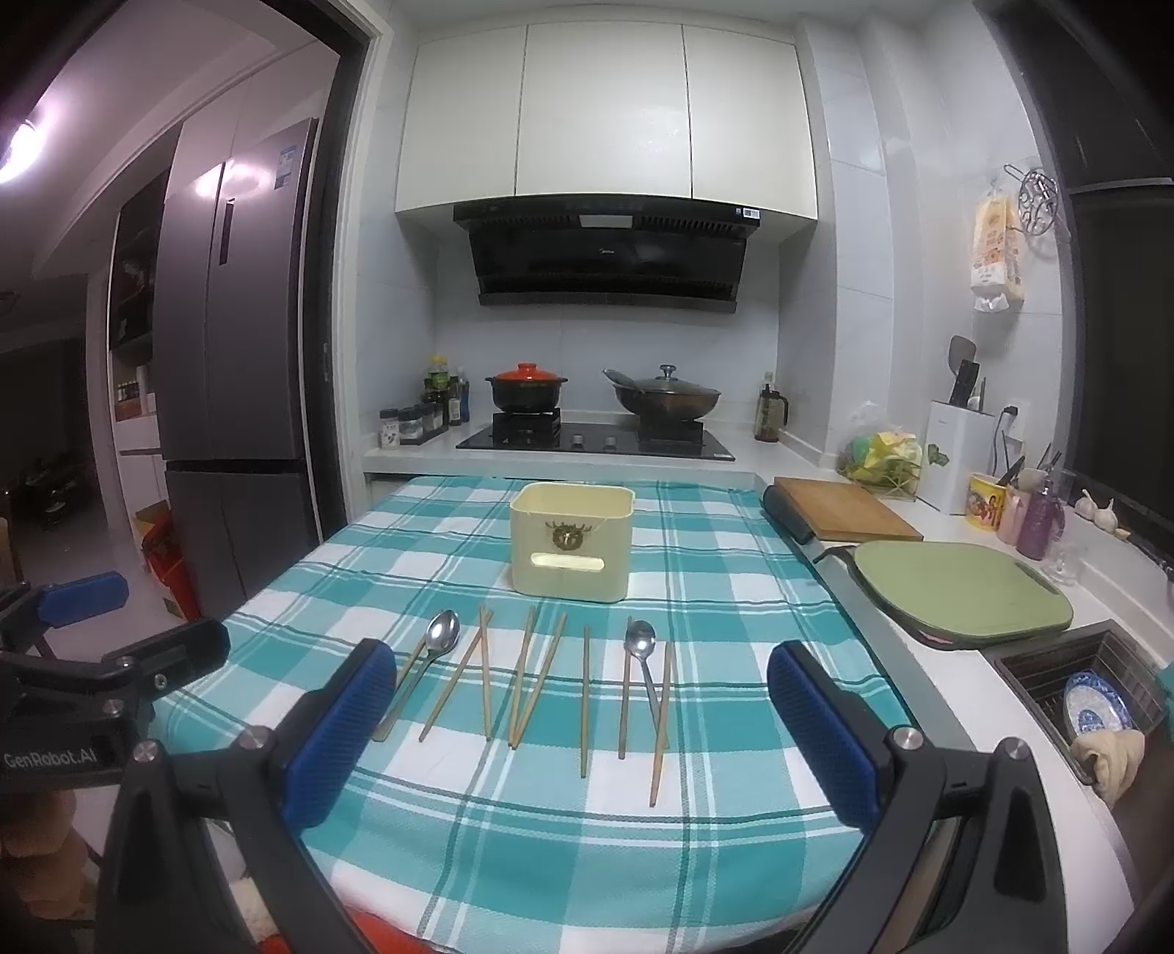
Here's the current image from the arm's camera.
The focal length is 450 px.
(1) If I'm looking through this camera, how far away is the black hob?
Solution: Approx. 130.1 centimetres
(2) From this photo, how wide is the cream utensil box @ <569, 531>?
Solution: Approx. 15.6 centimetres
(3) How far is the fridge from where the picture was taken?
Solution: Approx. 101.5 centimetres
